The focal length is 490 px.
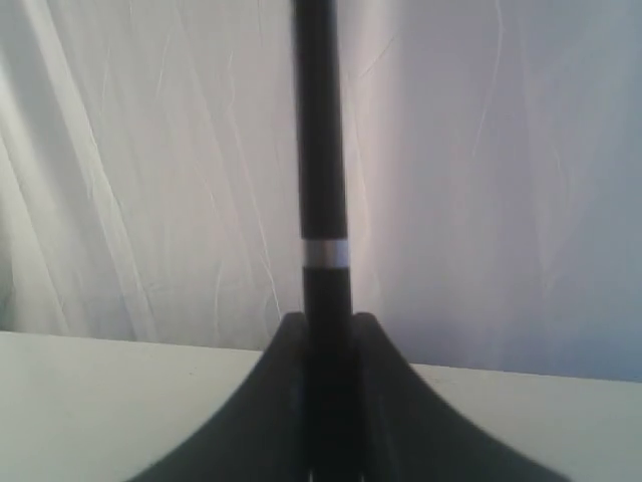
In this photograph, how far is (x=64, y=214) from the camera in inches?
41.79

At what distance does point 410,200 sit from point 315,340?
67.3 cm

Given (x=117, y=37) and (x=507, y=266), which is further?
(x=117, y=37)

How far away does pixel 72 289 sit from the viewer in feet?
3.678

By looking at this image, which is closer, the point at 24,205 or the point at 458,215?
the point at 458,215

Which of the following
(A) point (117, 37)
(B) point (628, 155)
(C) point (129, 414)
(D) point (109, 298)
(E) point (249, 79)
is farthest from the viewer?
(D) point (109, 298)

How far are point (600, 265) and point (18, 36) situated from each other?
108.6 centimetres

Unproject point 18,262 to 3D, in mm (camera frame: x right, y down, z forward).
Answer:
(-703, 100, 1164)

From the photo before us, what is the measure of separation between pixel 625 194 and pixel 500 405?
32.0 centimetres

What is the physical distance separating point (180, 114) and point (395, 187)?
1.330 ft

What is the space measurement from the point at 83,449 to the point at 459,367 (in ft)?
1.845

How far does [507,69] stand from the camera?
2.162ft

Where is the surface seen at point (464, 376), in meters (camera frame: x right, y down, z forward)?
(0.210, 0.227, 0.721)

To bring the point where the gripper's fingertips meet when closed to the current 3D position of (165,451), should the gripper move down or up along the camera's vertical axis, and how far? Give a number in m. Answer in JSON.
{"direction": "down", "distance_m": 0.265}

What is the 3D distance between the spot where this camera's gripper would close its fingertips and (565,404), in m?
0.637

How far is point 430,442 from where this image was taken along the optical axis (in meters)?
0.069

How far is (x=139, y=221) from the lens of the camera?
3.239ft

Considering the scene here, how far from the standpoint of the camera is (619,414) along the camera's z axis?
23.91 inches

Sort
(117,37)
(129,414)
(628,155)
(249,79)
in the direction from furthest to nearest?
(117,37) > (249,79) > (129,414) > (628,155)

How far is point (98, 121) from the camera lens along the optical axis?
952 millimetres

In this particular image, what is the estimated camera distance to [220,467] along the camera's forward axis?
0.064 metres

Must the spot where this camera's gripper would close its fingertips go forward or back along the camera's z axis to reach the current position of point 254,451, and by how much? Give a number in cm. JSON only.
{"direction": "back", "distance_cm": 5.3}

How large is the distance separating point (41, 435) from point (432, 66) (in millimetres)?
756

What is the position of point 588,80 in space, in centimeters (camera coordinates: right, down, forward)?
(33.8, -17.5, 63.0)

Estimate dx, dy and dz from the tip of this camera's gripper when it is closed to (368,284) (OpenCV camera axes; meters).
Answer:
(0.079, 0.075, 0.705)

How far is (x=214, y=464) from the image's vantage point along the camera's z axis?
64 millimetres

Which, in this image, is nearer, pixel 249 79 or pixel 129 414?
pixel 129 414
